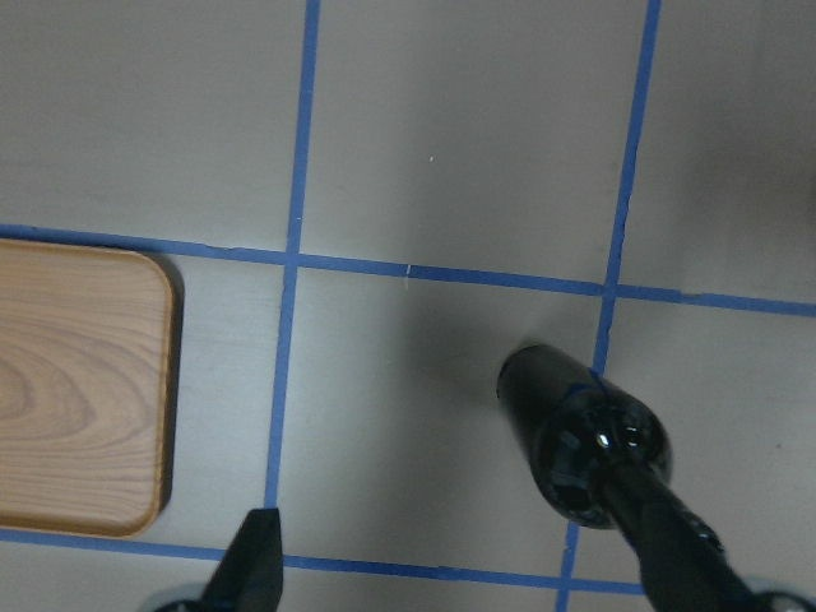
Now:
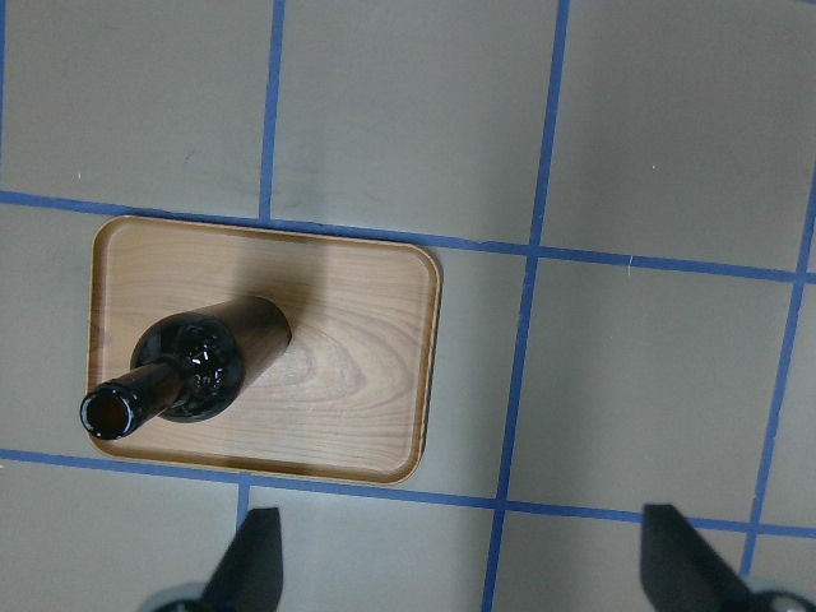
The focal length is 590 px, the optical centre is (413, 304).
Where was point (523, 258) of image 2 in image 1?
[280, 267]
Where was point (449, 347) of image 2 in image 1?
[195, 374]
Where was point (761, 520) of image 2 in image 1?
[574, 575]
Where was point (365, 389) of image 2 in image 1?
[96, 424]
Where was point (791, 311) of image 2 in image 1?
[599, 330]
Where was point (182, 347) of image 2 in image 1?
out of view
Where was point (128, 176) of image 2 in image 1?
out of view
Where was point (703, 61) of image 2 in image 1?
[484, 34]
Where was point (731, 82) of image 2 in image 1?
[519, 58]
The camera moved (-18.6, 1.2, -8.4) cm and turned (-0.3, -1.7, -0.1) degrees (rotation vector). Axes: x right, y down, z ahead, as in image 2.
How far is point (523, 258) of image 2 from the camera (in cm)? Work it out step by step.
In image 1: (280, 267)
Lens distortion: small
With the camera's turn undone = (280, 267) rotated by (0.3, 1.7, 0.1) degrees = (298, 264)
Shift in x = 298 - 523 = -225 px
Pixels from centre = 298 - 413 = -115 px
Depth = (focal length × move right - pixels from centre × move ahead) / shift = (590 × (-18.6) - (-115) × (-8.4)) / (-225) = (-10974 - 966) / (-225) = -11940 / (-225) = 53.1 cm
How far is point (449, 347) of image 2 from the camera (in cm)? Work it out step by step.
In image 1: (195, 374)
Lens distortion: small
With the camera's turn undone = (195, 374) rotated by (0.3, 1.7, 0.1) degrees = (215, 370)
Shift in x = 215 - 449 = -234 px
Pixels from centre = 215 - 413 = -198 px
Depth = (focal length × move right - pixels from centre × move ahead) / shift = (590 × (-18.6) - (-198) × (-8.4)) / (-234) = (-10974 - 1663.2) / (-234) = -12637.2 / (-234) = 54.0 cm
